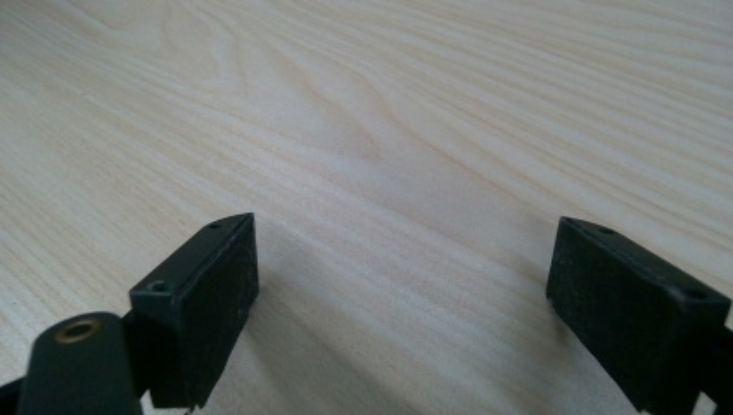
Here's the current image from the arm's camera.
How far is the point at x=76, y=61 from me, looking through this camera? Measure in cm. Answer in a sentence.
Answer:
The distance between the lens and the point at x=76, y=61 is 14.6 centimetres.
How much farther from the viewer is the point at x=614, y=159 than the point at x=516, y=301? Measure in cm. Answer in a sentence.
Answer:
The extra depth of the point at x=614, y=159 over the point at x=516, y=301 is 2.2 centimetres.
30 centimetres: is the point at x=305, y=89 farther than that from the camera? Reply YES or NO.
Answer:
NO.
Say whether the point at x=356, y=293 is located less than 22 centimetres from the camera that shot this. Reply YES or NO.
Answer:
YES.
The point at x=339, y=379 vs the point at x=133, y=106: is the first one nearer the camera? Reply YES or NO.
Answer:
YES.
